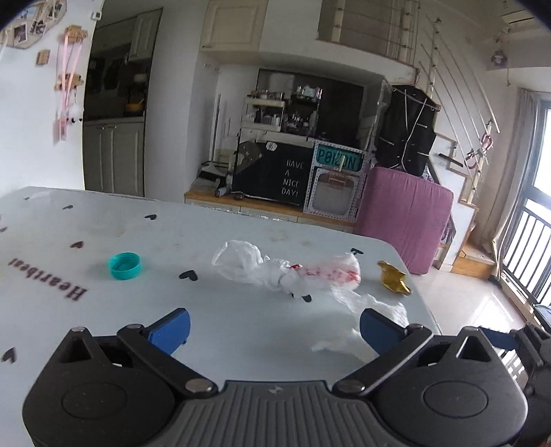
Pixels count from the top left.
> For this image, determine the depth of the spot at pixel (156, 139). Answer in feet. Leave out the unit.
6.0
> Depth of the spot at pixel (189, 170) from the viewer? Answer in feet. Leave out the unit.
6.7
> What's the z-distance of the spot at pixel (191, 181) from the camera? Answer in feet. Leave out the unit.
7.0
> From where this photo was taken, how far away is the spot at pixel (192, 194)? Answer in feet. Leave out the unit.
6.7
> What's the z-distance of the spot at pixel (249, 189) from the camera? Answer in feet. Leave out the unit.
6.8
